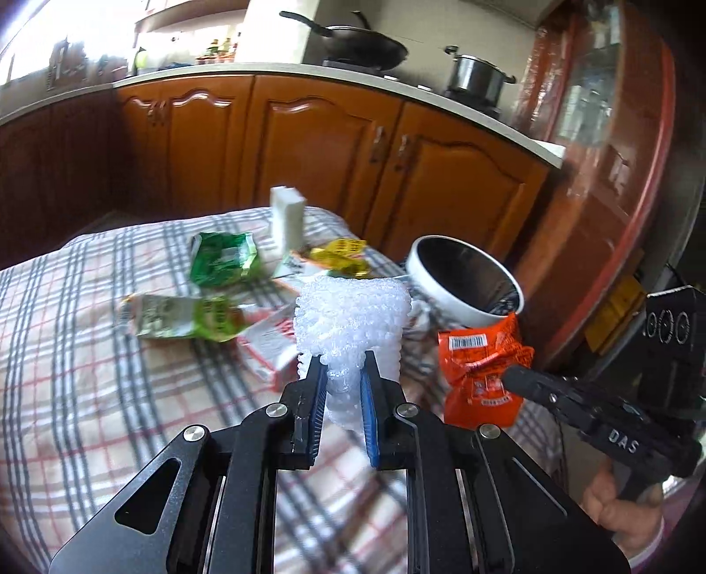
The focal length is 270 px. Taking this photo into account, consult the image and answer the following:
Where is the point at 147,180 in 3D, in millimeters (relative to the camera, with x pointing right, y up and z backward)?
(-860, 489, -924)

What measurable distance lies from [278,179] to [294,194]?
0.565 meters

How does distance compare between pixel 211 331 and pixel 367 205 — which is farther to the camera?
pixel 367 205

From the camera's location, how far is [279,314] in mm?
233

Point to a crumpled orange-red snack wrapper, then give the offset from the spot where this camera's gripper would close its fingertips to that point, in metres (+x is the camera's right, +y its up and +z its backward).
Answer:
(479, 353), offset (0.093, -0.007, -0.031)

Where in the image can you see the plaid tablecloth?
(88, 353)

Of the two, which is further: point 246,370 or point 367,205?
point 367,205

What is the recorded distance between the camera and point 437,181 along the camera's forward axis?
2.245 feet

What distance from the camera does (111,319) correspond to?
0.201 metres

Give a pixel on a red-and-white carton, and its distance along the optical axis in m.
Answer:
[269,349], 0.202 m

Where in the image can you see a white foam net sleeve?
[353,318]

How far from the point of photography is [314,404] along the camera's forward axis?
0.082 m

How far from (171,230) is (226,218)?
8.8cm

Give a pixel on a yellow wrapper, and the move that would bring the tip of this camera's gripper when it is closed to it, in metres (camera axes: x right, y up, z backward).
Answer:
[339,260], offset (-0.001, 0.069, -0.180)

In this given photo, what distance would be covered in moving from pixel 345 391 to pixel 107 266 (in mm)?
332

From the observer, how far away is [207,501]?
49 mm

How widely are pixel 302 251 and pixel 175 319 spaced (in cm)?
20.1

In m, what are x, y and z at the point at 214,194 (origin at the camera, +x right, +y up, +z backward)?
(-0.466, 0.353, -0.892)

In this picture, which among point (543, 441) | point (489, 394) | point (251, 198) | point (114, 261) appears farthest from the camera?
point (251, 198)

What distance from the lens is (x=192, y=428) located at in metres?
0.067

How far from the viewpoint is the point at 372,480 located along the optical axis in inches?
6.24

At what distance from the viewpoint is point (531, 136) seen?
31.32 inches

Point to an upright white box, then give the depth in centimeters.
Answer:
(287, 217), 30.8 centimeters
